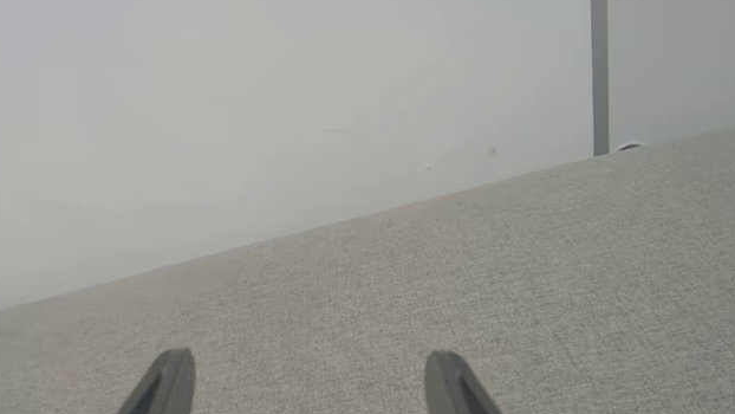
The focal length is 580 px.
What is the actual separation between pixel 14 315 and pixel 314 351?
0.279 metres

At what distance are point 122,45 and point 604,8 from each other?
460 millimetres

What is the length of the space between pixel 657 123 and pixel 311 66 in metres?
0.386

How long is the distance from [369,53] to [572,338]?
363 millimetres

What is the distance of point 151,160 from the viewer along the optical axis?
56.4cm

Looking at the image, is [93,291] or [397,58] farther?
[397,58]

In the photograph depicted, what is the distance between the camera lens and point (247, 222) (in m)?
0.604

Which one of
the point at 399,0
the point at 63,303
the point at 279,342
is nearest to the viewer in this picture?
the point at 279,342

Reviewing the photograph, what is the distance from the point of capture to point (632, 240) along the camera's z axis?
12.95 inches

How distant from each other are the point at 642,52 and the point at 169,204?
1.663ft

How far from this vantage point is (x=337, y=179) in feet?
1.971

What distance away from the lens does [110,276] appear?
60.8 cm

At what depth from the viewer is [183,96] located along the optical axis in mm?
546

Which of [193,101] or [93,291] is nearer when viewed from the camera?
[93,291]

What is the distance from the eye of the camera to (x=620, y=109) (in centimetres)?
66.4

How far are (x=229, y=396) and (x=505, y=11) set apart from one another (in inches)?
17.22

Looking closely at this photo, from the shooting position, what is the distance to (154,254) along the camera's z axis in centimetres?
60.3

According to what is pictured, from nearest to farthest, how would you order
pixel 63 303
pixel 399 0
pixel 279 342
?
pixel 279 342 < pixel 63 303 < pixel 399 0

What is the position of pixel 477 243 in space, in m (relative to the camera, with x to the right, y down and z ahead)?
(0.065, 0.022, 0.356)

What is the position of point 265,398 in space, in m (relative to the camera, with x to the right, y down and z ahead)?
(-0.048, 0.090, 0.266)

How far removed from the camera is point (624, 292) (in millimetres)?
290

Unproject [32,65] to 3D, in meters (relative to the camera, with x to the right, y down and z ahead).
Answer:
(-0.304, -0.129, 0.514)

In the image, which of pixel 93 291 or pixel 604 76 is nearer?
pixel 93 291
